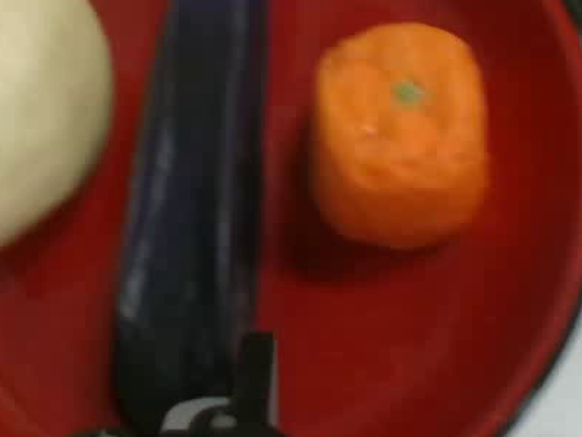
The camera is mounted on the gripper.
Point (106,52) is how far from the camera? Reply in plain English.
The z-distance from the camera to point (106,52) is 11.1 inches.
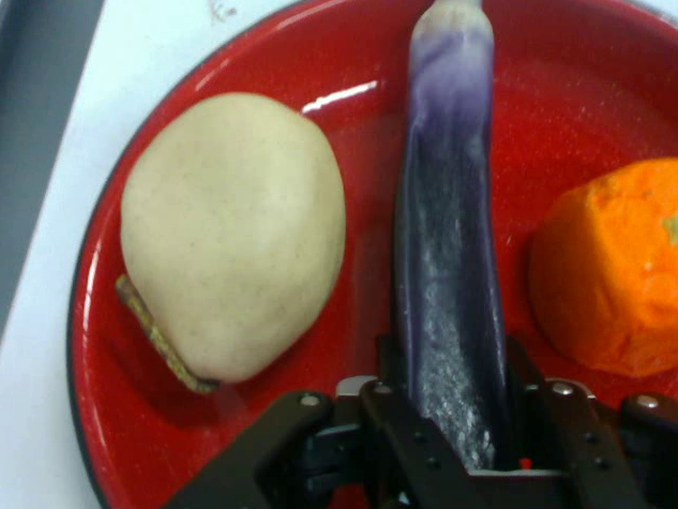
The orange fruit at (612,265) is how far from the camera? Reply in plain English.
The z-distance from the camera to the orange fruit at (612,265) is 6.9 inches.
